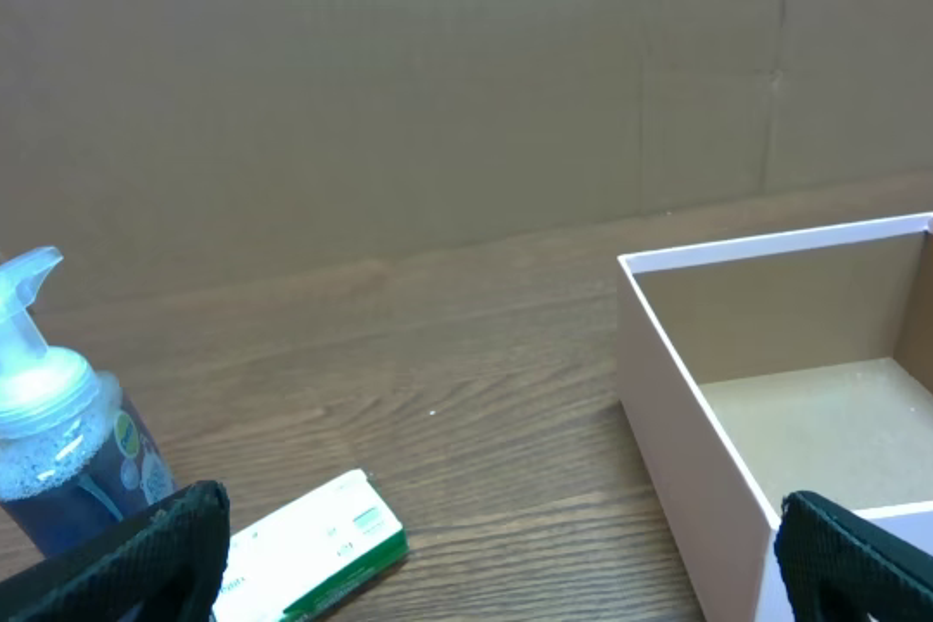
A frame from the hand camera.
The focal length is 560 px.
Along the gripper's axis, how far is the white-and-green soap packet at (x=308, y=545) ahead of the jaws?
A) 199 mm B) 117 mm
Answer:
B
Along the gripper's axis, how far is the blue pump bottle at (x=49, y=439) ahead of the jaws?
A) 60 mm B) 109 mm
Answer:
B
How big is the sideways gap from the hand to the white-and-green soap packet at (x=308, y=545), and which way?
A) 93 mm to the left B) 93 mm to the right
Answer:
A
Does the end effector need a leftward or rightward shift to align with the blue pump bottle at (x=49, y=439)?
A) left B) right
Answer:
A
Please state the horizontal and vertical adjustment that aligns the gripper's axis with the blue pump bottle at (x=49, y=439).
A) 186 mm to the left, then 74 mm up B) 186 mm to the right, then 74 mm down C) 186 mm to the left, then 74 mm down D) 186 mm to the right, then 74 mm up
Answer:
C
